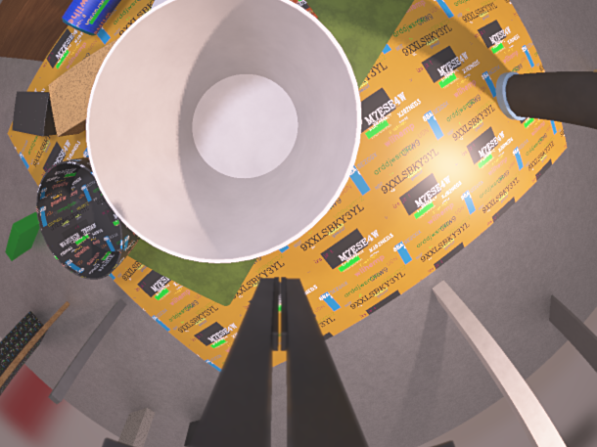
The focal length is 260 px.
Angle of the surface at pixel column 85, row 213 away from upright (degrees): 90
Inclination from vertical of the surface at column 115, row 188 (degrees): 7
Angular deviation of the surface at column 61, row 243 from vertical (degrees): 3
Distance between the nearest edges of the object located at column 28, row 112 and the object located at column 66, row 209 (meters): 0.083
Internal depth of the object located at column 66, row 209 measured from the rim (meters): 0.085
